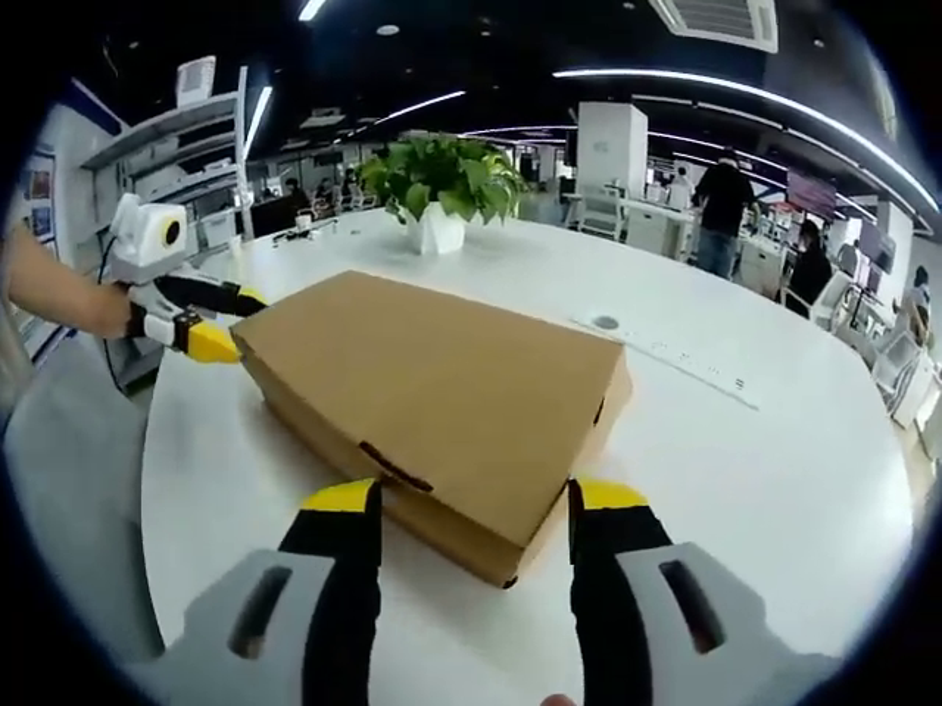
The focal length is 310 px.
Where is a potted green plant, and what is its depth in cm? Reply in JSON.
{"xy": [436, 180], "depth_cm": 57.1}
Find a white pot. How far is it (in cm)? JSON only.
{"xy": [436, 234], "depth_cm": 67.3}
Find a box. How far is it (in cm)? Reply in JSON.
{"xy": [473, 403], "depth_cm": 14.3}
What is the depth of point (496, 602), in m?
0.13
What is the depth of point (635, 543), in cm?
6.0
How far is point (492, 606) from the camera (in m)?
0.13
